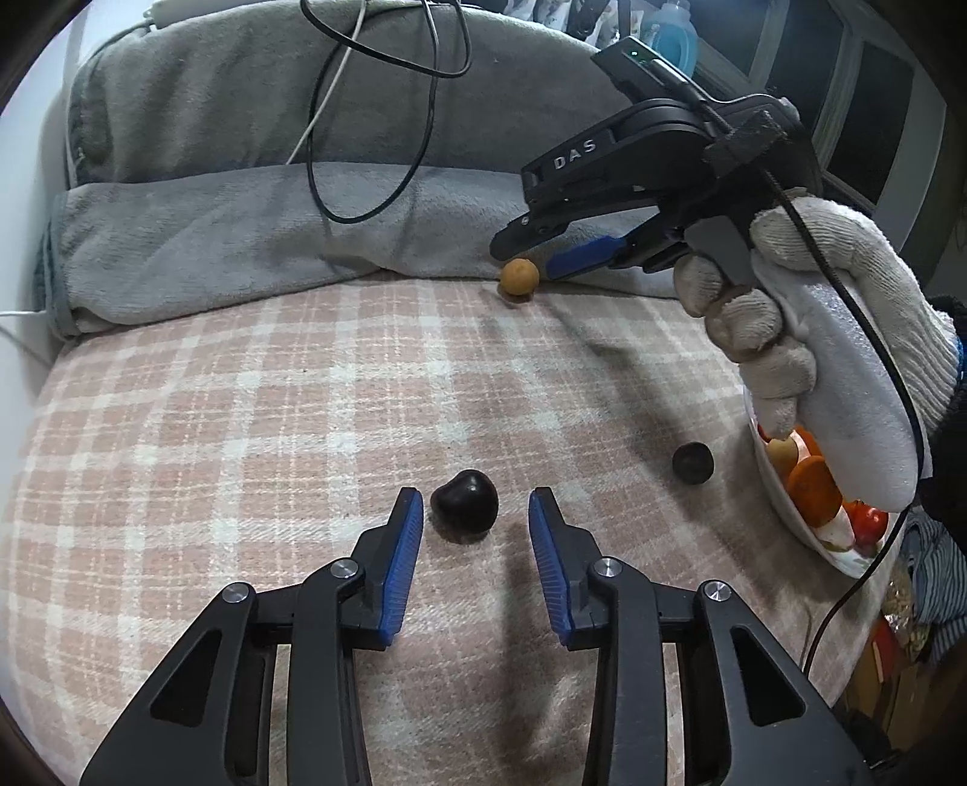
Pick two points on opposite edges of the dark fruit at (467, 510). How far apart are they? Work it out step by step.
Actual span ~ 2.4 cm
Edge pixels: (447, 482), (485, 535)
Span in the image = sqrt((485 - 447)**2 + (535 - 482)**2) = 65 px
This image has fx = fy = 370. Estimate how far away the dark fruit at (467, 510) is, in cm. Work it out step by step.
Distance from the camera = focal length * actual span / span in the image = 370 * 2.4 / 65 = 13.7 cm
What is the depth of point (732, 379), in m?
0.258
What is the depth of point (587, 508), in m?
0.155
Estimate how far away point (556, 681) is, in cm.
10.1
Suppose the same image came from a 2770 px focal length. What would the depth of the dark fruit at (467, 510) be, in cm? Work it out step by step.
Distance from the camera = focal length * actual span / span in the image = 2770 * 2.4 / 65 = 102.3 cm
